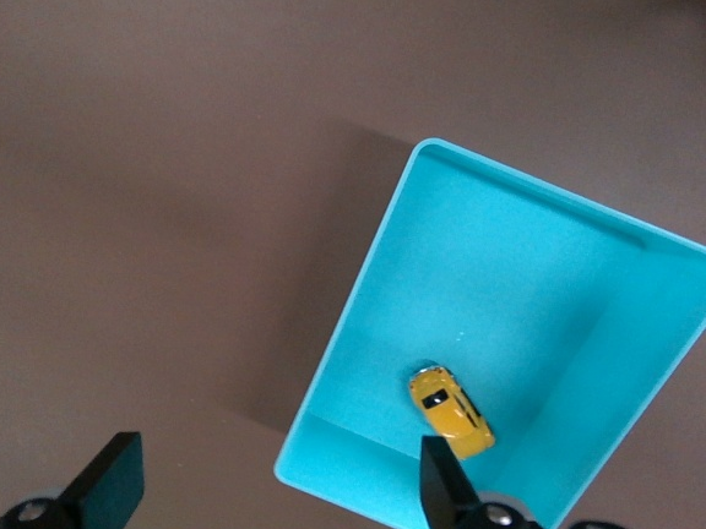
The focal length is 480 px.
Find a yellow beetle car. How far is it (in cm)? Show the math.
Position in the image: (440, 397)
Edge pixels: (420, 370), (480, 453)
Size in the image = √((480 − 420)² + (453 − 370)²) = 102 px
Physical size ≈ 9.7 cm
Distance = focal length × physical size ÷ size in the image = 480 × 9.7 ÷ 102 = 45.6 cm
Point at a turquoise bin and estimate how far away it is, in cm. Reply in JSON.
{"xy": [560, 305], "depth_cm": 44.1}
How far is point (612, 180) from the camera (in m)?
0.404
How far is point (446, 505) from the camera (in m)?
0.117
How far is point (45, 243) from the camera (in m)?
0.498
